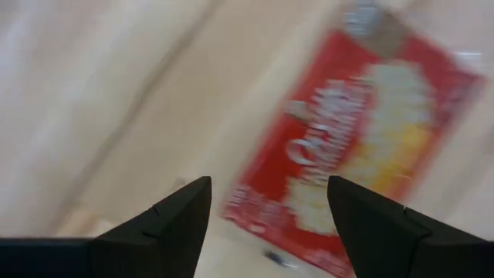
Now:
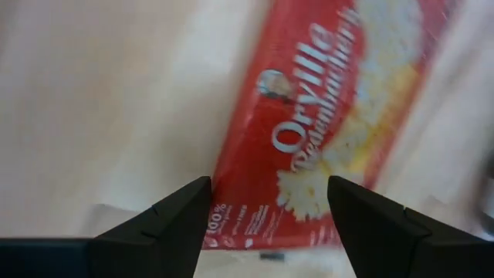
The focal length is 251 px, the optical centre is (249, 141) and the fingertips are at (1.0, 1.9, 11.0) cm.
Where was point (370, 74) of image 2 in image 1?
[380, 122]
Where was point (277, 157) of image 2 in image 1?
[290, 165]
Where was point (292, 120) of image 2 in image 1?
[305, 139]
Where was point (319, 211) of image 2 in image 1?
[324, 228]
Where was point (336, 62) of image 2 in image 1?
[348, 107]
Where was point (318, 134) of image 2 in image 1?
[328, 157]
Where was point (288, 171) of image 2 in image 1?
[298, 179]
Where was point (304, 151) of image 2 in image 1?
[314, 167]
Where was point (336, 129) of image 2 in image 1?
[345, 157]
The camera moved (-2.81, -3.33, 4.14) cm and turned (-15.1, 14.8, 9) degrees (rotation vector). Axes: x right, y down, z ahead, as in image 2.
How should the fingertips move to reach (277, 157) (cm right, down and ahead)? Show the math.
In image 1: (290, 165)
Lens distortion: small
Without the rotation = (290, 165) rotated by (15.1, -14.8, -9) degrees = (223, 97)
Disparity in y = 97 - 157 = -60 px
Pixels from centre = 97 - 141 = -44 px
Depth = (focal length · move down - pixels from centre · move ahead) / disparity = (251 · (-3.33) - (-44) · 4.14) / (-60) = (-835.83 - (-182.16)) / (-60) = -653.67 / (-60) = 10.9 cm
Right of the camera = (x - centre x) · depth / focal length = (277 - 249) · 10.9 / 251 = 1.2 cm
Down from the camera = (y - centre y) · depth / focal length = (157 - 141) · 10.9 / 251 = 0.7 cm
From the fingertips = (right, down, depth) - fingertips = (1.2, 0.7, 10.9) - (1.0, 1.9, 11.0) = (0.2, -1.2, -0.1) cm
Between the fingers? maybe
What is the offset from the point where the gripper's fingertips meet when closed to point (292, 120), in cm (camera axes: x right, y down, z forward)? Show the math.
In image 1: (305, 139)
Lens distortion: small
Without the rotation = (305, 139) rotated by (15.1, -14.8, -9) degrees = (234, 68)
Disparity in x = 234 - 292 = -58 px
Pixels from centre = 234 - 249 = -15 px
Depth = (focal length · move right - pixels from centre · move ahead) / disparity = (251 · (-2.81) - (-15) · 4.14) / (-58) = (-705.31 - (-62.1)) / (-58) = -643.21 / (-58) = 11.1 cm
Right of the camera = (x - centre x) · depth / focal length = (292 - 249) · 11.1 / 251 = 1.9 cm
Down from the camera = (y - centre y) · depth / focal length = (120 - 141) · 11.1 / 251 = -0.9 cm
From the fingertips = (right, down, depth) - fingertips = (1.9, -0.9, 11.1) - (1.0, 1.9, 11.0) = (0.9, -2.8, 0.1) cm
Between the fingers? no
